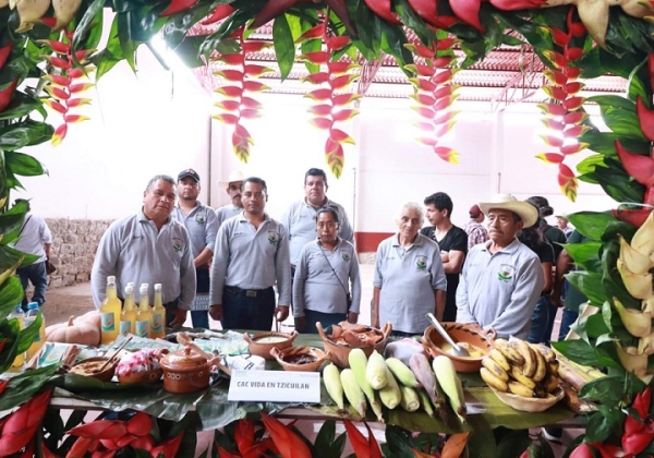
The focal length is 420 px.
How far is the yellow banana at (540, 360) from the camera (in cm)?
136.6
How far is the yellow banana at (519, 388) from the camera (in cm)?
134.9
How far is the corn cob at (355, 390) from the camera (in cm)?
133.0
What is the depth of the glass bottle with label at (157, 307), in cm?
201.8
